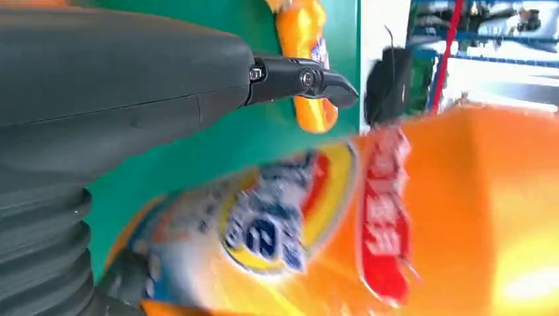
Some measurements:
is the spot at x=236, y=163 closer than 71 centimetres to the camera
=> yes
How much distance separates the camera from the spot at x=236, y=165?
=> 44.0 centimetres
I'd like the distance from the camera to the spot at x=283, y=48.
=> 44.5 centimetres
How far is the spot at x=236, y=163 located from the spot at x=236, y=165?
=> 0.3 centimetres
